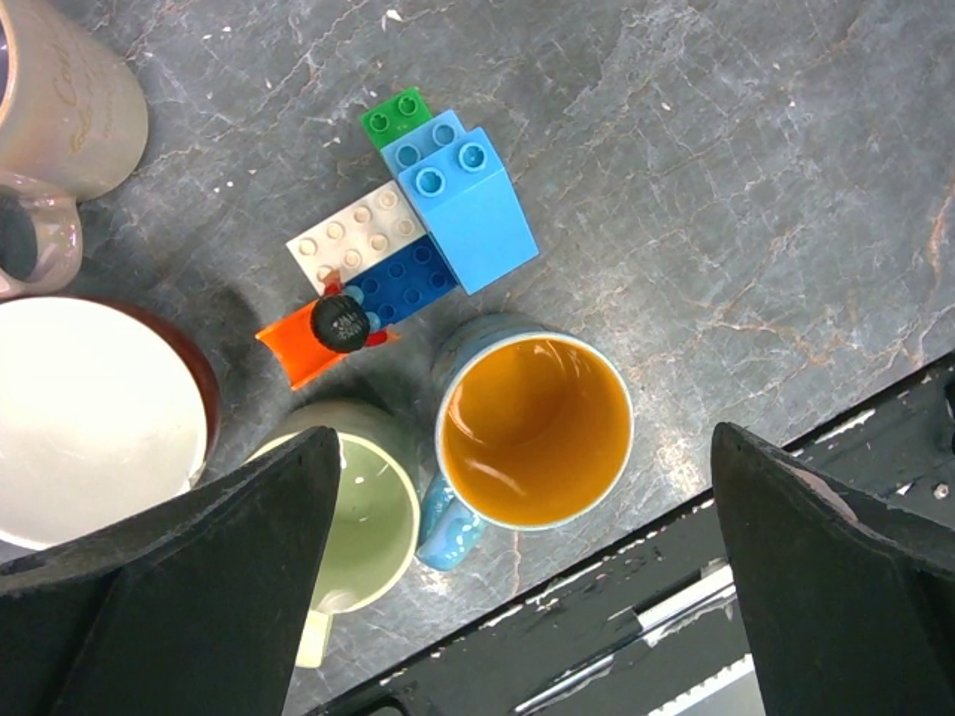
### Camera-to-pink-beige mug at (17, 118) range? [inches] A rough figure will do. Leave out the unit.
9

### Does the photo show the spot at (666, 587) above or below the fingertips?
below

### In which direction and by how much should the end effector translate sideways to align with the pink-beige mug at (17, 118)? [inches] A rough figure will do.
left 7

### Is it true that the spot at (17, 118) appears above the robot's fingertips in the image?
yes

